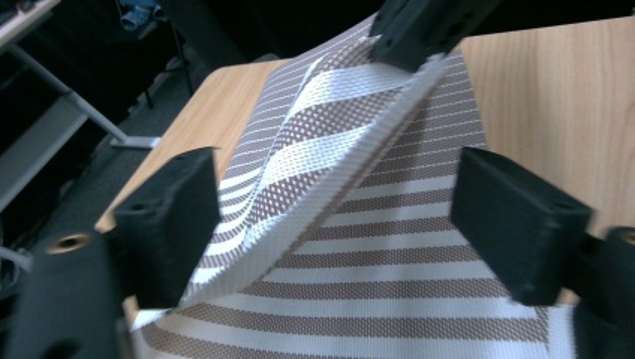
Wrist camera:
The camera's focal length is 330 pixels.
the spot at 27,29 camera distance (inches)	46
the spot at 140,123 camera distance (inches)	77
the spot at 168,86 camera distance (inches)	83
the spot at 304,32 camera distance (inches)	48
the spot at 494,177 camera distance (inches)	3
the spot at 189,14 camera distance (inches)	47
